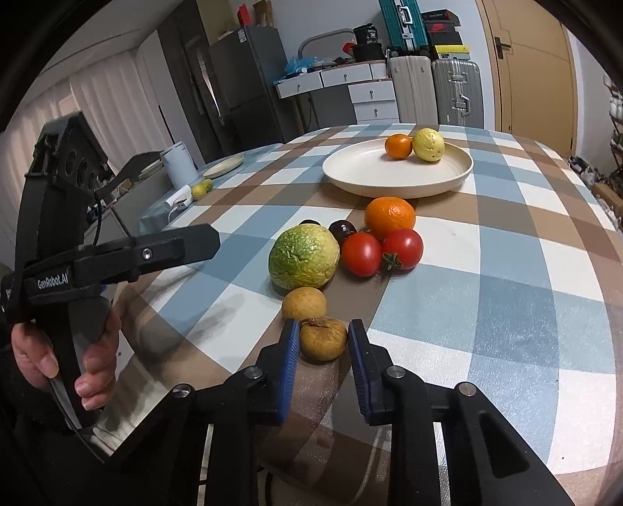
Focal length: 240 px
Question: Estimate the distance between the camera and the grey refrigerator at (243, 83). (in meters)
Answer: 1.630 m

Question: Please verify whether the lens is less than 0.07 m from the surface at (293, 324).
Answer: Nope

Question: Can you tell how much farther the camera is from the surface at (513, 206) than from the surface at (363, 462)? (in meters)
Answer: 0.109 m

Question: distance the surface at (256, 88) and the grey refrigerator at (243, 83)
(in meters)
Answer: 0.175 m

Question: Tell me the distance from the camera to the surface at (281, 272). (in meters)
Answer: 0.156 m

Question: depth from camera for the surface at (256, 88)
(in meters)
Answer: 1.630 m

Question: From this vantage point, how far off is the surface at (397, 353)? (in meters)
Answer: 0.127 m

